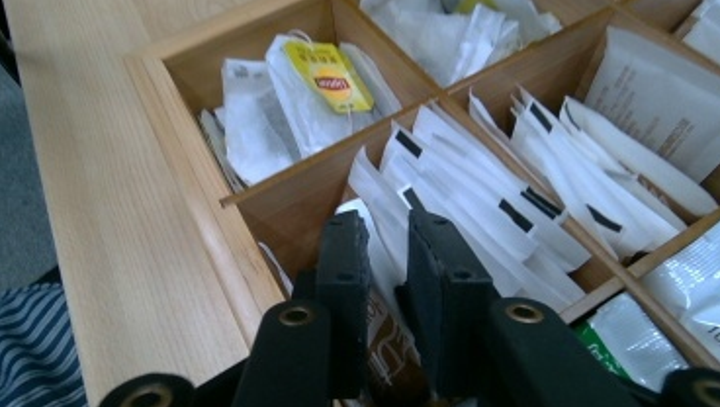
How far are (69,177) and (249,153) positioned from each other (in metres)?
0.138

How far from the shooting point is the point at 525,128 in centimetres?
12.7

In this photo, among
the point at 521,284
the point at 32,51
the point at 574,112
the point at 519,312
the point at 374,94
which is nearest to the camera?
the point at 519,312

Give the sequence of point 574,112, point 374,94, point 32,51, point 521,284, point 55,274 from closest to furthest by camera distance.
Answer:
point 521,284, point 574,112, point 374,94, point 32,51, point 55,274

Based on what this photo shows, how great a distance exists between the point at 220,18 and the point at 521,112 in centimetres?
11.0

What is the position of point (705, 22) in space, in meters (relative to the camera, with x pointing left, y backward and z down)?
(-0.111, -0.141, -0.058)

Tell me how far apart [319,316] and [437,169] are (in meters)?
0.062

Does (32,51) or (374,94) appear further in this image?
(32,51)

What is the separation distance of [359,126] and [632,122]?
93mm

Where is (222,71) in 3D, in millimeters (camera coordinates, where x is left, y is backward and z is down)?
(51, -158, -49)

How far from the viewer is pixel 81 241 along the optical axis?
7.73 inches

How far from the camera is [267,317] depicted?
0.218 ft

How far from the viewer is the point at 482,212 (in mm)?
108

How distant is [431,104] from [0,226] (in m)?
1.232

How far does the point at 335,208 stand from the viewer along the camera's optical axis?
0.444 feet

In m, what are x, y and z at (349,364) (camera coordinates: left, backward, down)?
(0.002, -0.073, 0.028)

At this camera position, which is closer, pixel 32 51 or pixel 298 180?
pixel 298 180

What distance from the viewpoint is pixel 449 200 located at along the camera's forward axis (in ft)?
0.369

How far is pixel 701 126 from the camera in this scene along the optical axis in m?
0.129

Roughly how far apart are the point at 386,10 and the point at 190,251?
13.2cm

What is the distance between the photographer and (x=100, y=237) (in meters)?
0.197

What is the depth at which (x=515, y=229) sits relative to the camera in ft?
0.342

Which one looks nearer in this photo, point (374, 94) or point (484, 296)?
point (484, 296)
